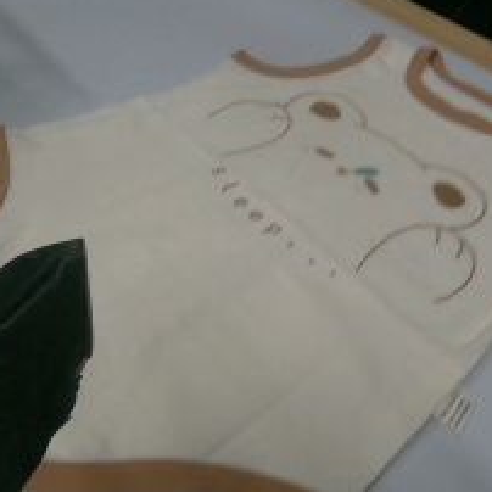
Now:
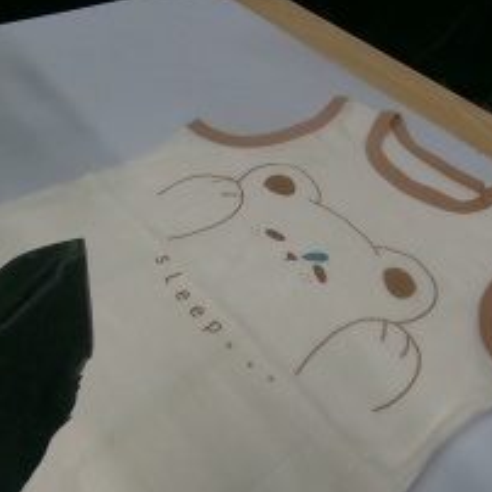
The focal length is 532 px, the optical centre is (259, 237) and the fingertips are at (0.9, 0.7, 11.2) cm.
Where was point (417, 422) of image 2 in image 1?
[479, 310]
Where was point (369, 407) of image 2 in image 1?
[430, 299]
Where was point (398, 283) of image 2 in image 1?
[447, 195]
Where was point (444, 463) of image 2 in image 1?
out of view
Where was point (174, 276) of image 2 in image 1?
[230, 186]
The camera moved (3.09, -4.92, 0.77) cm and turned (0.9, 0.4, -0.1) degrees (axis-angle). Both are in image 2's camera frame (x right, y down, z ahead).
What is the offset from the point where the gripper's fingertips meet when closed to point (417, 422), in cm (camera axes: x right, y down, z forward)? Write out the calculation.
Match in image 1: (479, 310)
Lens distortion: small
With the camera's turn undone = (479, 310) rotated by (-0.9, -0.4, 0.1) degrees = (475, 319)
Disparity in y = 319 - 422 = -103 px
Pixels from centre = 319 - 237 = 82 px
Depth = (focal length × move down - pixels from centre × move ahead) / disparity = (532 × (-4.92) - 82 × 0.77) / (-103) = (-2617.44 - 63.14) / (-103) = -2680.58 / (-103) = 26.0 cm
Right of the camera = (x - centre x) × depth / focal length = (417 - 259) × 26.0 / 532 = 7.7 cm
Down from the camera = (y - centre y) × depth / focal length = (422 - 237) × 26.0 / 532 = 9.0 cm
From the fingertips = (right, down, depth) - fingertips = (7.7, 9.0, 26.0) - (0.9, 0.7, 11.2) = (6.8, 8.3, 14.8) cm
If I closed now, would that point be between the fingertips? no
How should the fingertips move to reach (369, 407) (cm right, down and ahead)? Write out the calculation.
Match in image 1: (430, 299)
Lens distortion: small
With the camera's turn undone = (430, 299) rotated by (-0.9, -0.4, 0.1) degrees = (426, 308)
Disparity in y = 308 - 407 = -99 px
Pixels from centre = 308 - 237 = 71 px
Depth = (focal length × move down - pixels from centre × move ahead) / disparity = (532 × (-4.92) - 71 × 0.77) / (-99) = (-2617.44 - 54.67) / (-99) = -2672.11 / (-99) = 27.0 cm
Right of the camera = (x - centre x) × depth / focal length = (369 - 259) × 27.0 / 532 = 5.6 cm
Down from the camera = (y - centre y) × depth / focal length = (407 - 237) × 27.0 / 532 = 8.6 cm
From the fingertips = (right, down, depth) - fingertips = (5.6, 8.6, 27.0) - (0.9, 0.7, 11.2) = (4.7, 7.9, 15.8) cm
If I closed now, would that point be between the fingertips? no
